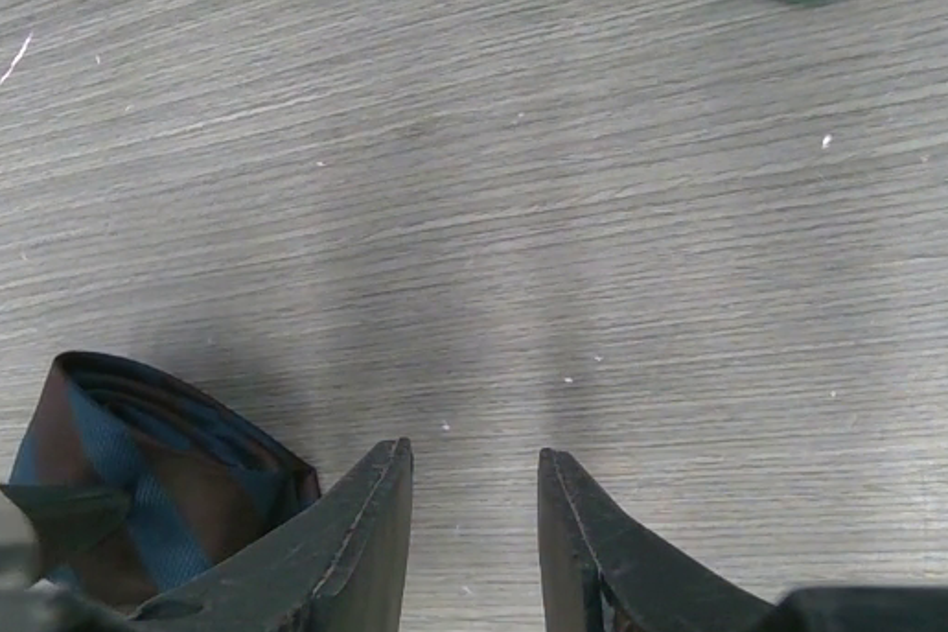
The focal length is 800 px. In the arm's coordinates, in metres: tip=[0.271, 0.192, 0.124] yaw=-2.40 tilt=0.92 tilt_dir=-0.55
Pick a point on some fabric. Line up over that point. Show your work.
Fabric: at (131, 432)
Spot straight below the gripper: (596, 429)
Error right in the image ≈ -0.134 m
Error up in the image ≈ -0.001 m
Image right, in the arm's axes = (cos(yaw), sin(yaw)) = (cos(-2.40), sin(-2.40)) = (-0.737, -0.675)
Image up, in the arm's axes = (-sin(yaw), cos(yaw)) = (0.675, -0.737)
Move = error right × image right + error up × image up = -0.134 × (-0.737, -0.675) + (-0.001) × (0.675, -0.737) = (0.098, 0.091) m
Goal = tip + move = (0.271, 0.192) + (0.098, 0.091) = (0.369, 0.283) m
Distance to move = √(0.098² + 0.091²) = 0.134 m
Lined up already (within 0.02 m)? 0.134 ≥ 0.02, so no
